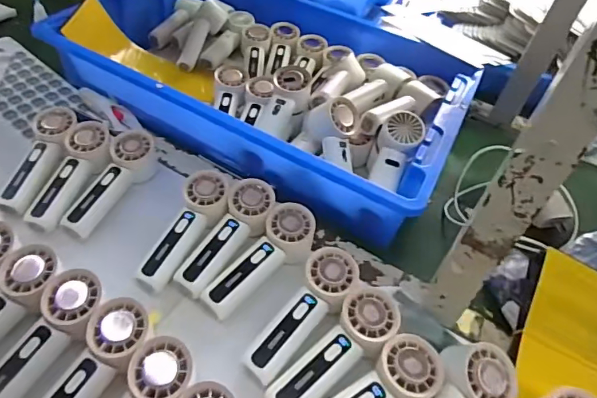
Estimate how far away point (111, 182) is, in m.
0.56
